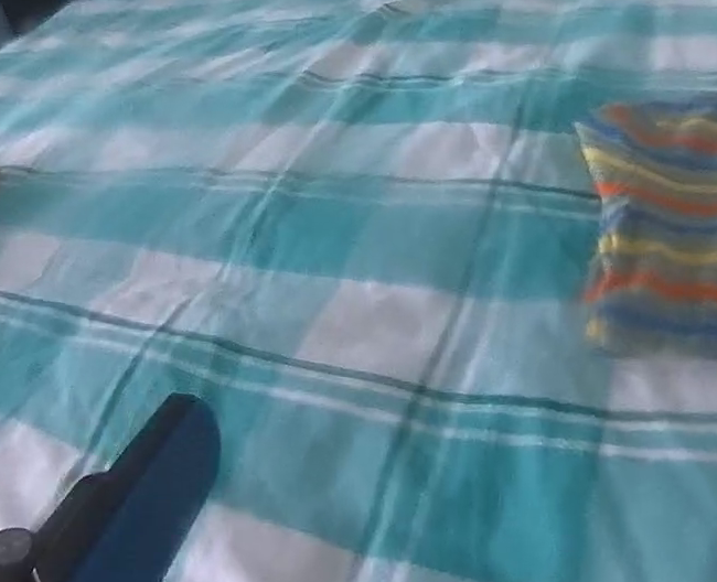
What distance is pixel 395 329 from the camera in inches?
14.80

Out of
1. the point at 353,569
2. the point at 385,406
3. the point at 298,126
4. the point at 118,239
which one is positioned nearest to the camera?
the point at 353,569

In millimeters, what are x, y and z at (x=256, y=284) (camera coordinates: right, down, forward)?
(-65, -3, 428)

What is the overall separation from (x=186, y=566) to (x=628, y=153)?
35.4cm

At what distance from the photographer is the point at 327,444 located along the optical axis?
1.073 feet

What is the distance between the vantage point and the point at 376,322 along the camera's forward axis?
0.382m

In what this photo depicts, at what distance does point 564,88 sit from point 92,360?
0.405 metres

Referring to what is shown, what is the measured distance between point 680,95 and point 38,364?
1.665 ft

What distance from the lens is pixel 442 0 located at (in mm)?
753

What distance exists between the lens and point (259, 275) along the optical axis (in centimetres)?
43.3

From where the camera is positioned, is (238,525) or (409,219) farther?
(409,219)

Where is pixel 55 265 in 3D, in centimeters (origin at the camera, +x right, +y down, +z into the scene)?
(-24.1, -1.4, 50.2)

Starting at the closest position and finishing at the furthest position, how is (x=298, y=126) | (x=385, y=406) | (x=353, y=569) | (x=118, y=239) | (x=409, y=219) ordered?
(x=353, y=569), (x=385, y=406), (x=409, y=219), (x=118, y=239), (x=298, y=126)

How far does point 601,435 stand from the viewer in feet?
0.951

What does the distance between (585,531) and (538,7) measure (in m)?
0.599

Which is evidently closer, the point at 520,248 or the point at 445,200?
the point at 520,248

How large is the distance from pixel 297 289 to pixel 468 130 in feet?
0.622

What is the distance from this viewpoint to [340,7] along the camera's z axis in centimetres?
79.6

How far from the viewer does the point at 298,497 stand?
308 millimetres

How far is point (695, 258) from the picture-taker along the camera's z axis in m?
0.336

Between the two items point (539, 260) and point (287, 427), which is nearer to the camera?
point (287, 427)

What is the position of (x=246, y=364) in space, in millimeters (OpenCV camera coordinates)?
(-63, 41, 378)

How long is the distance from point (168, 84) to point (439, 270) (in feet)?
1.553
